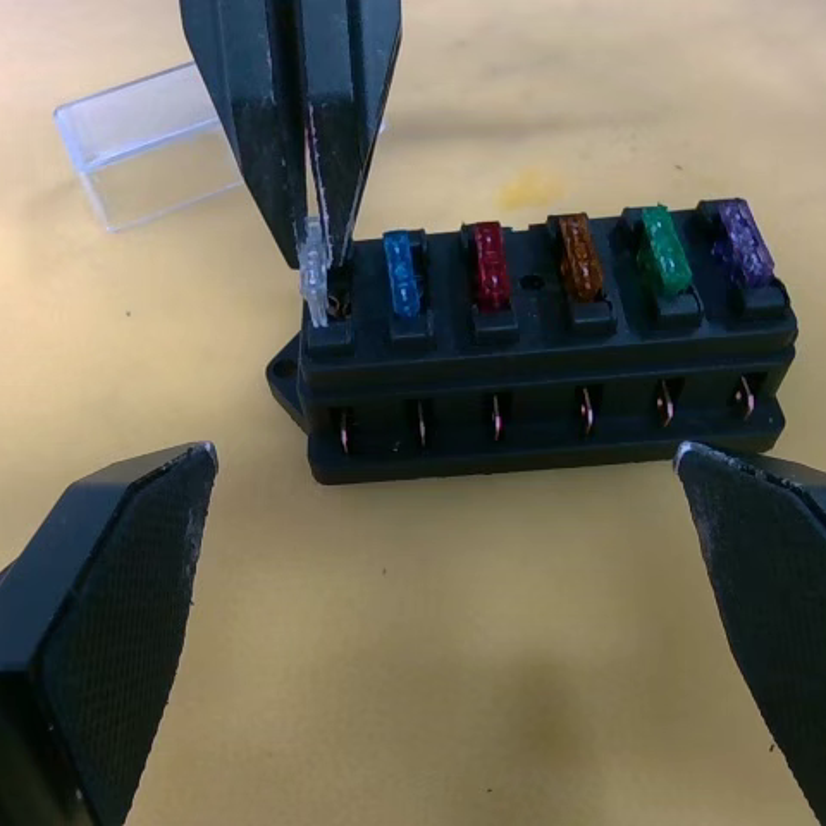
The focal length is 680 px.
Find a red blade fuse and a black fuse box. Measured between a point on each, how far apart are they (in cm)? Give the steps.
Red blade fuse: at (582, 274), depth: about 13.5 cm
Black fuse box: at (551, 379), depth: about 13.7 cm
Difference across the image: about 2.2 cm
Depth difference = 13.7 - 13.5 = 0.2 cm
Distance = sqrt(difference across the image^2 + depth difference^2) = sqrt(2.2^2 + 0.2^2) = 2.2 cm
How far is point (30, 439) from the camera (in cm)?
15.5
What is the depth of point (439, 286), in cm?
14.1
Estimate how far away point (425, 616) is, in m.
0.127
